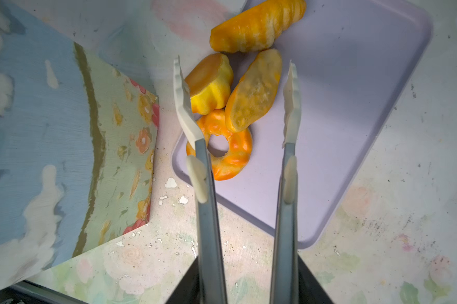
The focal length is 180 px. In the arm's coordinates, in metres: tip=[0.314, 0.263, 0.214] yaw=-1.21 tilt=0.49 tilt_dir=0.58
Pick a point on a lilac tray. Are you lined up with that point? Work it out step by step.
Lilac tray: at (355, 44)
Where the gripper would land: (257, 196)
Offset right in the picture ≈ 0.154 m
Offset up in the picture ≈ 0.223 m
Picture right, in the arm's axes = (cos(yaw), sin(yaw)) = (cos(-1.21), sin(-1.21)) = (0.353, -0.936)
Picture up, in the arm's axes = (-sin(yaw), cos(yaw)) = (0.936, 0.353)
Move = offset right × picture right + offset up × picture up = 0.154 × (0.353, -0.936) + 0.223 × (0.936, 0.353) = (0.263, -0.065) m
Target = tip + move = (0.314, 0.263) + (0.263, -0.065) = (0.577, 0.198) m
Distance to move = √(0.263² + (-0.065)²) = 0.271 m
Lined up (within 0.02 m)? 0.271 ≥ 0.02, so no
